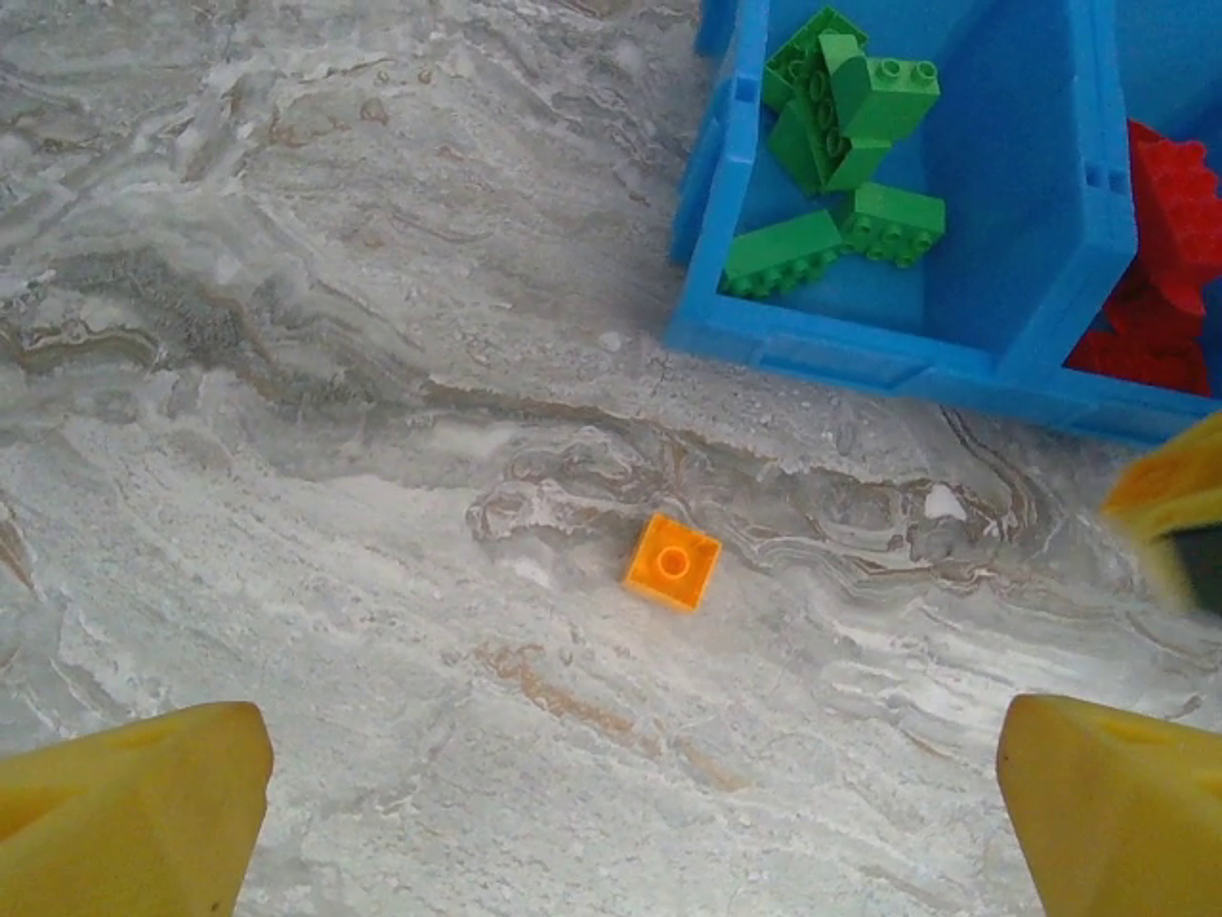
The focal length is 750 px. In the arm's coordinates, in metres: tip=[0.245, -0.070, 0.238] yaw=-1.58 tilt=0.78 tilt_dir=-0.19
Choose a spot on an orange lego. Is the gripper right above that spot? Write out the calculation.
Orange lego: pixel (673, 564)
Where the gripper would land: (533, 719)
Error right in the picture ≈ 0.054 m
Error up in the picture ≈ 0.062 m
Picture right, in the arm's axes = (cos(yaw), sin(yaw)) = (cos(-1.58), sin(-1.58)) = (-0.009, -1.000)
Picture up, in the arm's axes = (-sin(yaw), cos(yaw)) = (1.000, -0.009)
Move = error right × picture right + error up × picture up = 0.054 × (-0.009, -1.000) + 0.062 × (1.000, -0.009) = (0.062, -0.055) m
New position = tip + move = (0.245, -0.070) + (0.062, -0.055) = (0.307, -0.125) m
Length of the move = √(0.062² + (-0.055)²) = 0.083 m
Lined up (within 0.02 m)? 0.083 ≥ 0.02, so no
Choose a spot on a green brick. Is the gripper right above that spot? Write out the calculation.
Green brick: pixel (888, 224)
Where the gripper would land: (533, 719)
Error right in the picture ≈ 0.162 m
Error up in the picture ≈ 0.228 m
Picture right, in the arm's axes = (cos(yaw), sin(yaw)) = (cos(-1.58), sin(-1.58)) = (-0.009, -1.000)
Picture up, in the arm's axes = (-sin(yaw), cos(yaw)) = (1.000, -0.009)
Move = error right × picture right + error up × picture up = 0.162 × (-0.009, -1.000) + 0.228 × (1.000, -0.009) = (0.227, -0.164) m
New position = tip + move = (0.245, -0.070) + (0.227, -0.164) = (0.472, -0.234) m
Length of the move = √(0.227² + (-0.164)²) = 0.280 m
Lined up (within 0.02 m)? 0.280 ≥ 0.02, so no
